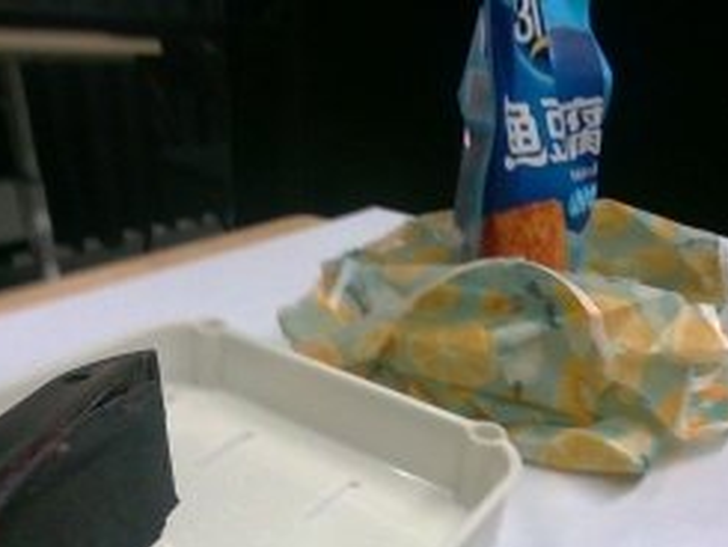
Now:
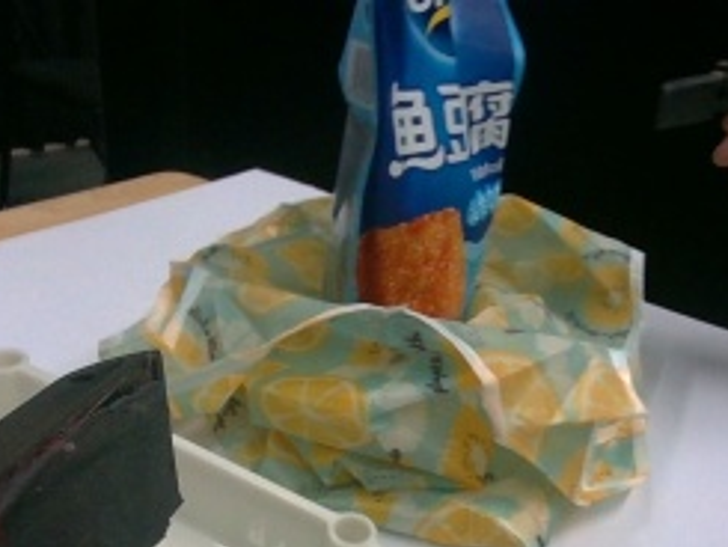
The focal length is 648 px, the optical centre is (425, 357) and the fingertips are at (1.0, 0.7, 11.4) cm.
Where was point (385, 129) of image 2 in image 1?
[501, 130]
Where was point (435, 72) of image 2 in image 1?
[538, 89]
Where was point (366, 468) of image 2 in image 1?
[493, 404]
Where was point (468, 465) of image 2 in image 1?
[578, 399]
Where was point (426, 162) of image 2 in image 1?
[533, 160]
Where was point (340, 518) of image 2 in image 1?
[476, 425]
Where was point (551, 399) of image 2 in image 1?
[648, 334]
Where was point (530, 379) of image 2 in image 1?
[629, 316]
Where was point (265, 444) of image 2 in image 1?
[408, 390]
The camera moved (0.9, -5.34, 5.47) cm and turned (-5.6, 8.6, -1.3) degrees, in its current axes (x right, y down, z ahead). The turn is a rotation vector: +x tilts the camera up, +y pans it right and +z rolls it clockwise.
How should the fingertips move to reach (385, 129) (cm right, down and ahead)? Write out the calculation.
Same point in image 1: (501, 130)
Lens distortion: small
With the camera's turn undone = (501, 130) rotated by (5.6, -8.6, 1.3) degrees = (410, 59)
Shift in y = 59 − 129 = -70 px
Pixels from centre = 59 − 357 = -298 px
Depth = (focal length × move down − pixels from centre × move ahead) / shift = (648 × (-5.34) − (-298) × 5.47) / (-70) = (-3460.32 − (-1630.06)) / (-70) = -1830.26 / (-70) = 26.1 cm
Right of the camera = (x − centre x) × depth / focal length = (385 − 425) × 26.1 / 648 = -1.6 cm
Down from the camera = (y − centre y) × depth / focal length = (129 − 357) × 26.1 / 648 = -9.2 cm
From the fingertips = (right, down, depth) − fingertips = (-1.6, -9.2, 26.1) − (1.0, 0.7, 11.4) = (-2.6, -9.9, 14.7) cm
Is that point where the fingertips would close? no
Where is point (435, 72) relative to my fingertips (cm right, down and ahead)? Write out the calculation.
Same point in image 1: (538, 89)
Lens distortion: small
With the camera's turn undone = (538, 89) rotated by (5.6, -8.6, 1.3) degrees = (449, 18)
Shift in y = 18 − 72 = -54 px
Pixels from centre = 18 − 357 = -339 px
Depth = (focal length × move down − pixels from centre × move ahead) / shift = (648 × (-5.34) − (-339) × 5.47) / (-54) = (-3460.32 − (-1854.33)) / (-54) = -1605.99 / (-54) = 29.7 cm
Right of the camera = (x − centre x) × depth / focal length = (435 − 425) × 29.7 / 648 = 0.5 cm
Down from the camera = (y − centre y) × depth / focal length = (72 − 357) × 29.7 / 648 = -13.1 cm
From the fingertips = (right, down, depth) − fingertips = (0.5, -13.1, 29.7) − (1.0, 0.7, 11.4) = (-0.5, -13.8, 18.3) cm
Is that point where the fingertips would close? no
